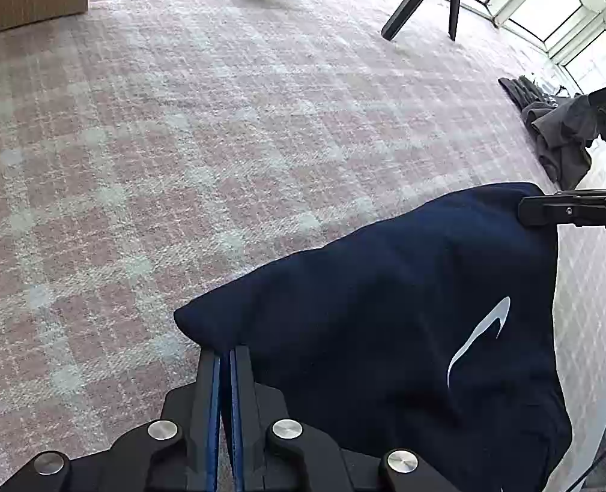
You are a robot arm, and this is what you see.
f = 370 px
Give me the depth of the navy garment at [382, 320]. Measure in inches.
Approx. 6 inches
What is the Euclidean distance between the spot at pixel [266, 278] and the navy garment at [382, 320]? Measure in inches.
Approx. 2 inches
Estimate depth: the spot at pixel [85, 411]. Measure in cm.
Approx. 12 centimeters
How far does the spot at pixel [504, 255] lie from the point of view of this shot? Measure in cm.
Approx. 21 centimeters
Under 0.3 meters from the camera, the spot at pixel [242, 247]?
Yes
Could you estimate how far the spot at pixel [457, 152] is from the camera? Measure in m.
Approx. 0.33 meters
